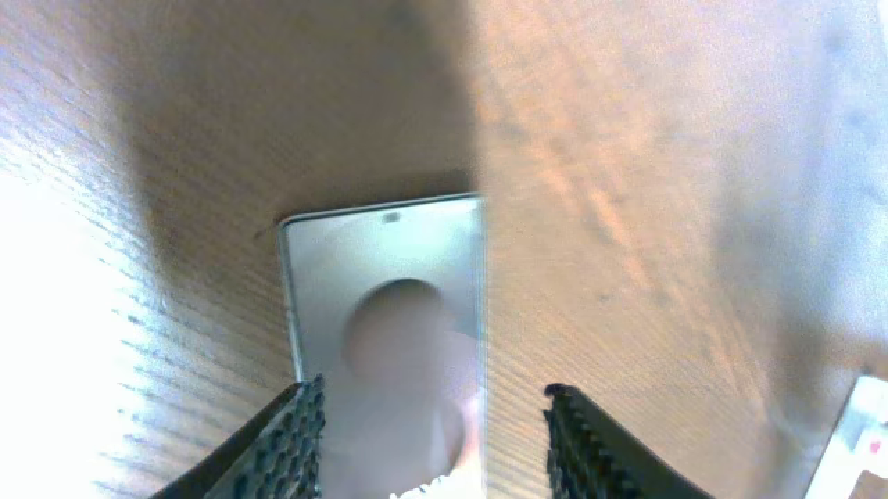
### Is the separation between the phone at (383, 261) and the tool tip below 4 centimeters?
no

